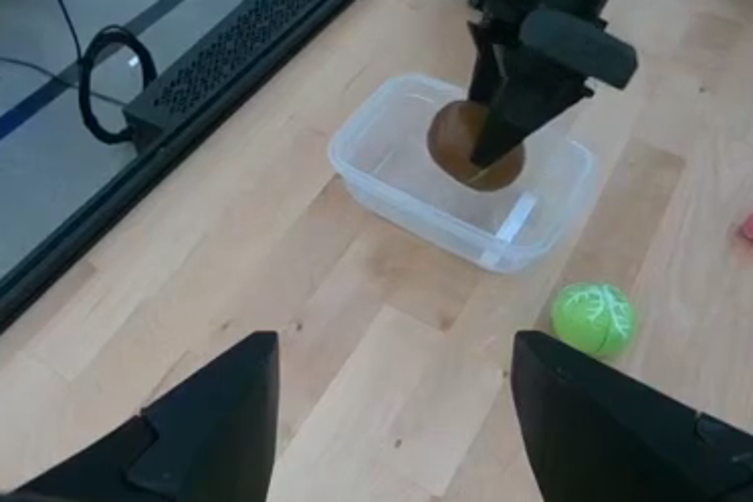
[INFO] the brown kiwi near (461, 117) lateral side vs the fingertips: right
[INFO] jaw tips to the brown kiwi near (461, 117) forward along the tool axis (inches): 12.6
